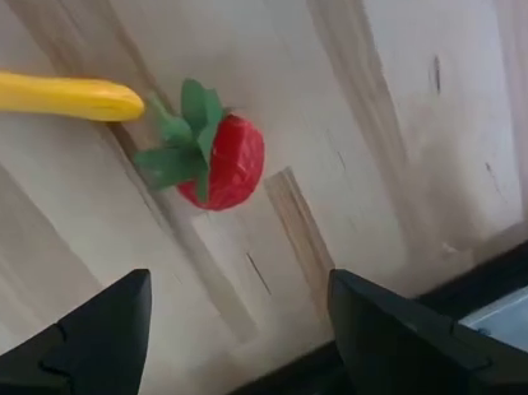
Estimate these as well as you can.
The distance separating the glossy red strawberry at [208, 161] from the fingertips is 0.039 m.
Depth-wise, along the approach, the green leafy cap at [175, 165] lies in front of the fingers by 0.025 m.
Relative to the jaws, the side-to-side position of the green leafy cap at [175, 165] is 0.021 m left.
Viewed through the wrist-mounted camera, the green leafy cap at [175, 165] is displaced vertically from the gripper's boresight by 0.027 m up.
